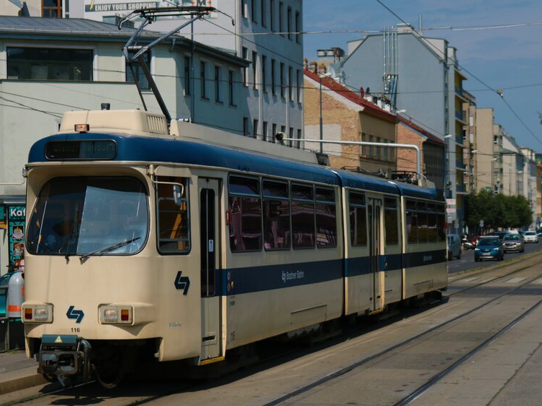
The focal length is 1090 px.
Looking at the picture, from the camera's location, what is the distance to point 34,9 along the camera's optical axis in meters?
61.5

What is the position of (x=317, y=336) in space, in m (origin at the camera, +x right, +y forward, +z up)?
(0.79, 18.34, -2.25)

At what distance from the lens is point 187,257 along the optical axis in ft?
40.7

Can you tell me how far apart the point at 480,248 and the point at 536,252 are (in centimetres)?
1685

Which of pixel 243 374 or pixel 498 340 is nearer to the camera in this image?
pixel 243 374

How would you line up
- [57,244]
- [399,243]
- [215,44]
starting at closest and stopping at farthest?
1. [57,244]
2. [399,243]
3. [215,44]

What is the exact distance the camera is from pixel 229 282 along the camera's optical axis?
1342 cm

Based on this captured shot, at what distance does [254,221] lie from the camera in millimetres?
14431

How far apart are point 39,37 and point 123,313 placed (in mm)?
33105

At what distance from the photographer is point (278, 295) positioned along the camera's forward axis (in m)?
15.2

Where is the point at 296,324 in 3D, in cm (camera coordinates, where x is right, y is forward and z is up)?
(38, 1621, -181)

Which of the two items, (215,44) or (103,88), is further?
(215,44)

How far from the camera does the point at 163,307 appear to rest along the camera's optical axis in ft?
39.1

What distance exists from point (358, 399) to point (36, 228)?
4083mm

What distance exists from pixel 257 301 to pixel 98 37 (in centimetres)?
3101

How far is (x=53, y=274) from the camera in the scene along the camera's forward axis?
12.0 meters

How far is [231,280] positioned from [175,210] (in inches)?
61.8

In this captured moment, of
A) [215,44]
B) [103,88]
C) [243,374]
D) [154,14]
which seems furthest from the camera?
[215,44]

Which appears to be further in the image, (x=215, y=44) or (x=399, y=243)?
(x=215, y=44)

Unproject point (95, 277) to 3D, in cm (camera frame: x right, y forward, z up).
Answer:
(-190, 1182, -80)

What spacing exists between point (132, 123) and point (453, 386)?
490 centimetres

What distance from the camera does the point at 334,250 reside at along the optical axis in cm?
1812

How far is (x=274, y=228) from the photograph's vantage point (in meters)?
15.2
